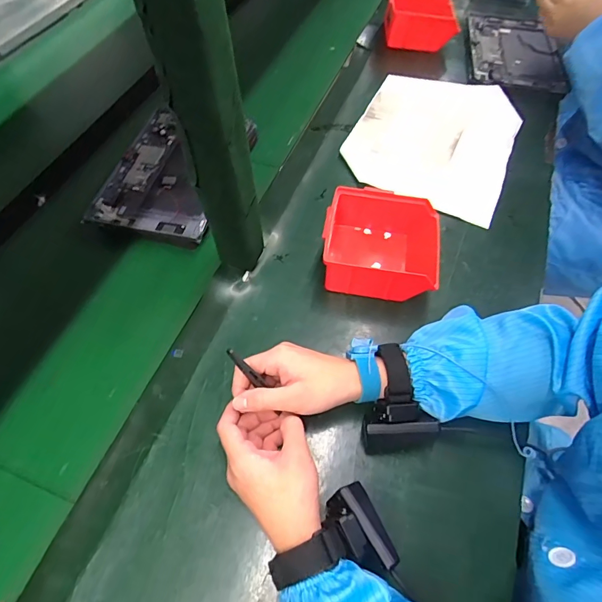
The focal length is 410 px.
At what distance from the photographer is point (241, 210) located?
421 mm

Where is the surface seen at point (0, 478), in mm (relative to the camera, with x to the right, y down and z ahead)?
(-297, 175, 405)

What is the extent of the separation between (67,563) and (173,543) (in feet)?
0.299

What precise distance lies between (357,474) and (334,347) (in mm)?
137

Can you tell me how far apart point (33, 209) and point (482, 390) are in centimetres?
64.1

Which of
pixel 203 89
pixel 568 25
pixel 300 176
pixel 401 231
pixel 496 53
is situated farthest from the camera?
pixel 496 53

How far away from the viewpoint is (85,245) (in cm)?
79.3

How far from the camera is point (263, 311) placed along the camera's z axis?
1.620 ft

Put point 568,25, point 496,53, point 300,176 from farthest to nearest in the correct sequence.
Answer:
point 496,53
point 568,25
point 300,176

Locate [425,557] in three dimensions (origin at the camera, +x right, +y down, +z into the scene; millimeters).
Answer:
(112, 232, 370)

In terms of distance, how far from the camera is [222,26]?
30.0 cm

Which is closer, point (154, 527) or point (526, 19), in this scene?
point (154, 527)

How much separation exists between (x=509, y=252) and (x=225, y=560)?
49.6 centimetres

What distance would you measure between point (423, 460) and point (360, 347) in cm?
12.8

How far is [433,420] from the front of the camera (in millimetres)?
393

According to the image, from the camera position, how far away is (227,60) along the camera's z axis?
31.8cm

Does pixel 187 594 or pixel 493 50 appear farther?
pixel 493 50

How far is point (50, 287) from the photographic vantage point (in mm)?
780

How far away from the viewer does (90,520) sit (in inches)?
14.60

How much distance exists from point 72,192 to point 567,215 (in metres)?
0.932

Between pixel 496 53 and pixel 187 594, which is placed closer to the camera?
pixel 187 594

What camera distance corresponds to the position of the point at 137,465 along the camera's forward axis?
397 mm

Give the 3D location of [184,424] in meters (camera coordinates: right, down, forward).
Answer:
(-0.121, 0.127, 0.423)
